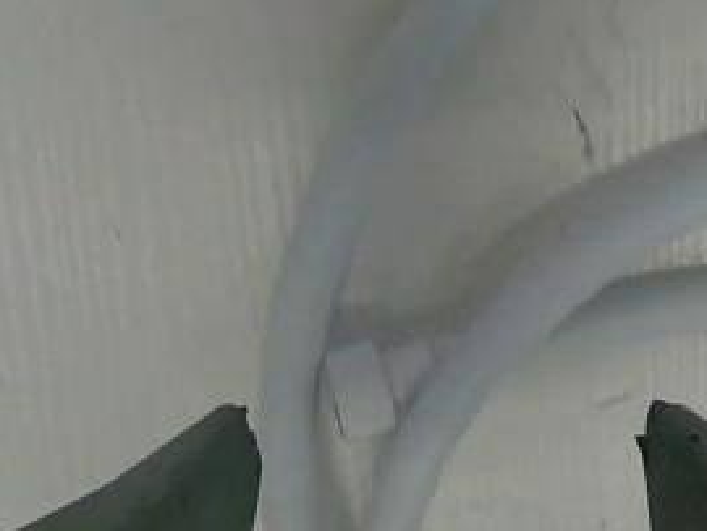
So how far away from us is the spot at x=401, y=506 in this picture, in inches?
10.3 in.
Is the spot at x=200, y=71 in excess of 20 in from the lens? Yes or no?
No.
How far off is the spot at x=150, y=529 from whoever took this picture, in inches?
3.9 in.
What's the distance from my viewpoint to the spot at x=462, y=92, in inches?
9.7 in.
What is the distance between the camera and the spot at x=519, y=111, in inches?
9.7 in.
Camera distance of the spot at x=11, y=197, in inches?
10.7 in.
